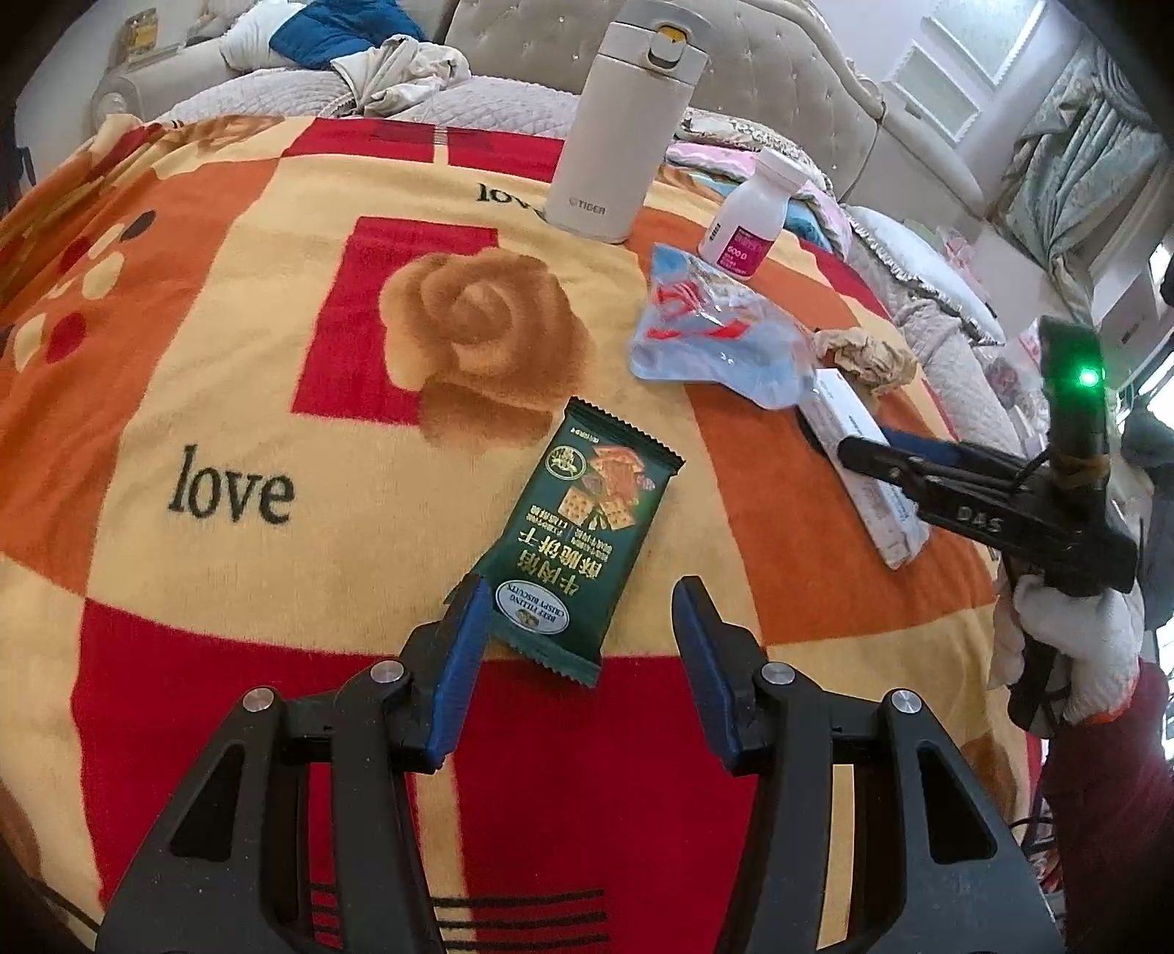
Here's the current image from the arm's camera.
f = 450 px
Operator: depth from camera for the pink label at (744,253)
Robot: 29.4 cm
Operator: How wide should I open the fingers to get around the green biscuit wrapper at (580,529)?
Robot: 4.4 cm
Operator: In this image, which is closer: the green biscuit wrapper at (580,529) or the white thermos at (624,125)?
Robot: The green biscuit wrapper
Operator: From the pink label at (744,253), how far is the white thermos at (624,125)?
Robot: 13.7 cm
